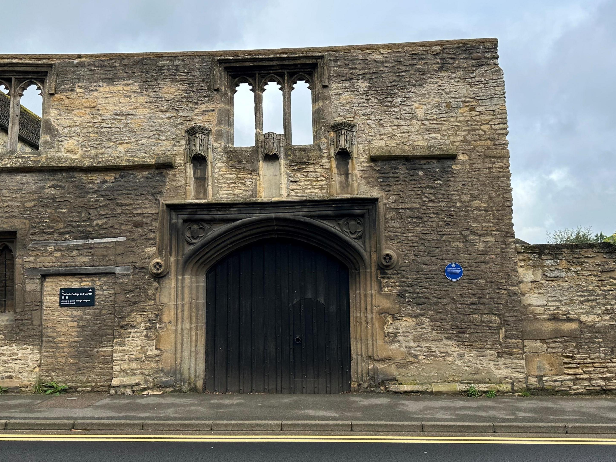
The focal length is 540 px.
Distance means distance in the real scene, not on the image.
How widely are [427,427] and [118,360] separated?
505 cm

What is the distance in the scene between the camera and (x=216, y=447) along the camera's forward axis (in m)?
5.72

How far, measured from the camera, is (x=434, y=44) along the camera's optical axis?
9.13 metres

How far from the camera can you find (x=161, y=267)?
876cm

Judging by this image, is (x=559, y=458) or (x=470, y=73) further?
(x=470, y=73)

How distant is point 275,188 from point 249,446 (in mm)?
4468

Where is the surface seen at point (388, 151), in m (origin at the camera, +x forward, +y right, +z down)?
(8.88, 1.35, -1.32)

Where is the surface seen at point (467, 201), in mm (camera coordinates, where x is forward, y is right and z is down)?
(8722, 2616, -491)

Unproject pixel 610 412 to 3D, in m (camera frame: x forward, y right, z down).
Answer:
(7.03, 4.06, 2.42)

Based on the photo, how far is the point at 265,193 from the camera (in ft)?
29.7

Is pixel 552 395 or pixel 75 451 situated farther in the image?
pixel 552 395

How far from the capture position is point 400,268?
864 cm

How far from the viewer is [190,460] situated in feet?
17.1

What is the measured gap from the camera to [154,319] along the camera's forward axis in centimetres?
878

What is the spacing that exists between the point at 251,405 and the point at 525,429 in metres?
3.64

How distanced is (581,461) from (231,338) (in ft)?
18.1

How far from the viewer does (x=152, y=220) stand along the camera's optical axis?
8999 millimetres

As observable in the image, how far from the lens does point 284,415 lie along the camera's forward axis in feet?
22.6

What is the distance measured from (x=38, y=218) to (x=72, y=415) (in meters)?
3.68

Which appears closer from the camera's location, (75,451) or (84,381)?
(75,451)

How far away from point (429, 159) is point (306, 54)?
2.84 m
